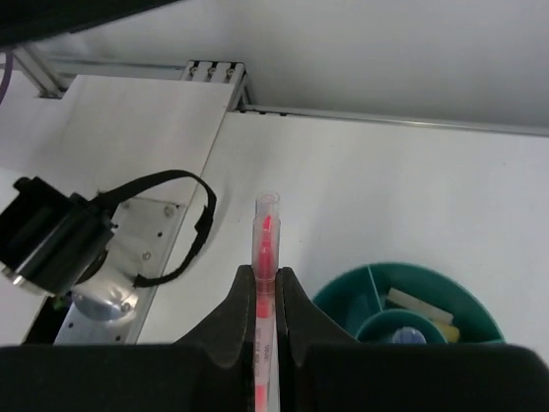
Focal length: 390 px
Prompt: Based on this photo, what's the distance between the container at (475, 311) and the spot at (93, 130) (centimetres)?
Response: Around 52.5 cm

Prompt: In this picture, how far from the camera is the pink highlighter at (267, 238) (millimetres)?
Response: Around 130 mm

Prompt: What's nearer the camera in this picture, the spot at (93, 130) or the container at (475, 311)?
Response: The container at (475, 311)

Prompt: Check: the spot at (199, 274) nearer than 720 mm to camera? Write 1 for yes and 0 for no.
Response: 1

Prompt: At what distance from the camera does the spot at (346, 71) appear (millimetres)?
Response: Around 557 mm

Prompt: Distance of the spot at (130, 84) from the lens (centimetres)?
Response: Around 59.1 cm

